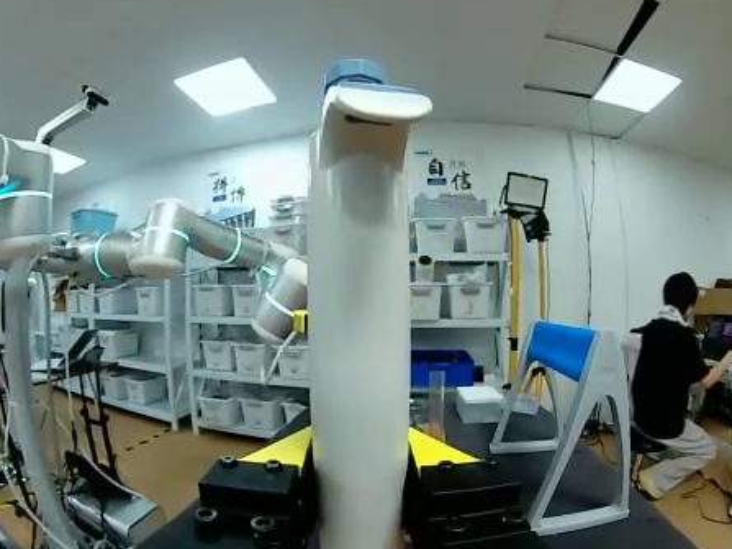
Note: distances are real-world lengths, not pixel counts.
Q1. Find the distance between point 654,297 and point 195,346. Round it.
A1. 4.2 meters.

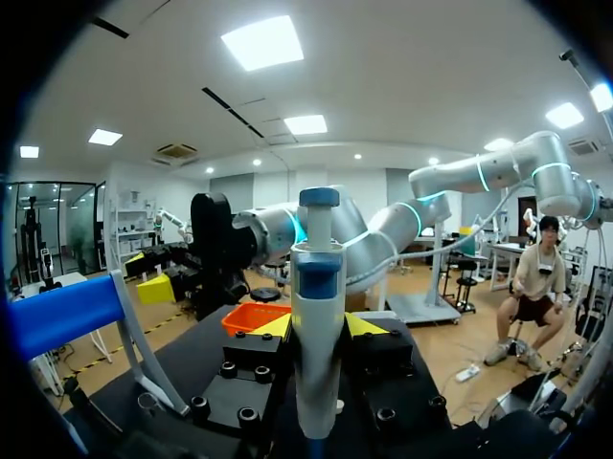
Q2. Find the distance between point 250,75 and point 444,154. Round it.
A2. 3.9 meters.

